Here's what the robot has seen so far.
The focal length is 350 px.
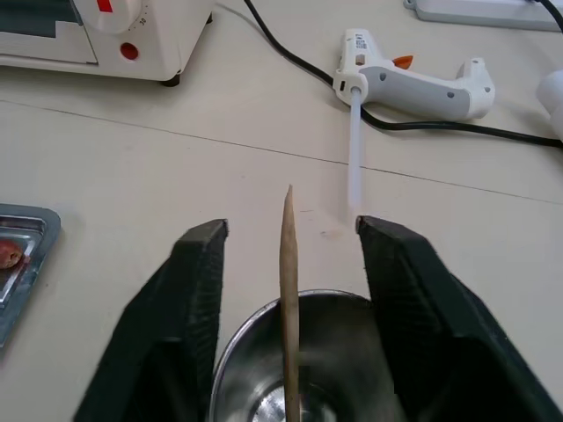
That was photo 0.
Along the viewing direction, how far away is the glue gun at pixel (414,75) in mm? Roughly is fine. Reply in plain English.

The z-distance from the camera to the glue gun at pixel (414,75) is 269 millimetres.

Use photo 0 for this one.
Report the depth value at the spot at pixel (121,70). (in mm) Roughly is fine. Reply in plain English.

Measured from the camera, the spot at pixel (121,70) is 260 millimetres away.

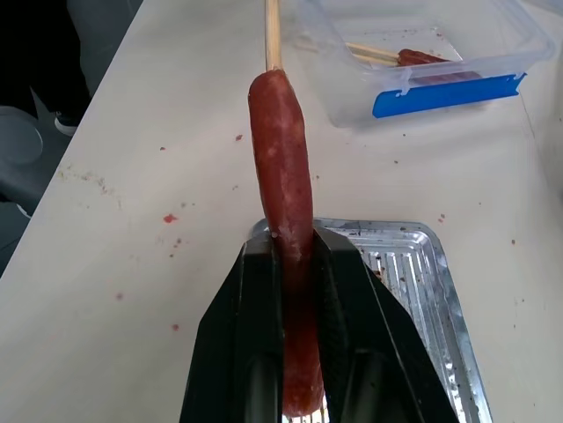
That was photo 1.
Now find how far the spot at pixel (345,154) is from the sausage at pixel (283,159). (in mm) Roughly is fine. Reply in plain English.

The segment joining the sausage at pixel (283,159) and the spot at pixel (345,154) has a length of 210 millimetres.

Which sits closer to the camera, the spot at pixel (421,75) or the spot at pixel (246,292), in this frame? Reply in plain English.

Looking at the spot at pixel (421,75) and the spot at pixel (246,292), the camera sits closer to the spot at pixel (246,292).

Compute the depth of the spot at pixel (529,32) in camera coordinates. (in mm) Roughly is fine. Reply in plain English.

The range from the camera to the spot at pixel (529,32) is 321 millimetres.

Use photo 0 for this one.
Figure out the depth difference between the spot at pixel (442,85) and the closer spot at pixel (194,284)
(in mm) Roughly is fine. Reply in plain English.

The difference in camera distance, the spot at pixel (442,85) minus the spot at pixel (194,284), is 202 millimetres.

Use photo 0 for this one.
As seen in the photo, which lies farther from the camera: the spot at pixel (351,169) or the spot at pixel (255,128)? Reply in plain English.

Seen from the camera, of the spot at pixel (351,169) and the spot at pixel (255,128) the further one is the spot at pixel (255,128).

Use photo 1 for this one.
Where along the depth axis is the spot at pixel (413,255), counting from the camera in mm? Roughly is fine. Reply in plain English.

The range from the camera to the spot at pixel (413,255) is 245 millimetres.

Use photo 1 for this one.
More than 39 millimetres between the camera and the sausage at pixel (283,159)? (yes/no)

yes

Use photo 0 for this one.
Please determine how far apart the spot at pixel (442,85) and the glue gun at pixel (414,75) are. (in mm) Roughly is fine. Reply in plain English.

The spot at pixel (442,85) and the glue gun at pixel (414,75) are 23 millimetres apart.

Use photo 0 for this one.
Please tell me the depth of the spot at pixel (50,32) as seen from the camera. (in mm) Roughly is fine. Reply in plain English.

Measured from the camera, the spot at pixel (50,32) is 248 millimetres away.

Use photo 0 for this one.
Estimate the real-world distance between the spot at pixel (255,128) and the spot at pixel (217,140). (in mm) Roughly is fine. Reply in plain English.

distance from the spot at pixel (255,128) to the spot at pixel (217,140) is roughly 32 millimetres

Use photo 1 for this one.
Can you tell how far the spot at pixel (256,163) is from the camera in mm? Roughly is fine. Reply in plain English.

The spot at pixel (256,163) lies at roughly 92 millimetres from the camera.

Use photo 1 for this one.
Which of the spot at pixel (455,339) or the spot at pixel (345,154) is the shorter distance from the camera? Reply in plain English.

Of the spot at pixel (455,339) and the spot at pixel (345,154), the one in front from the camera's view is the spot at pixel (455,339).

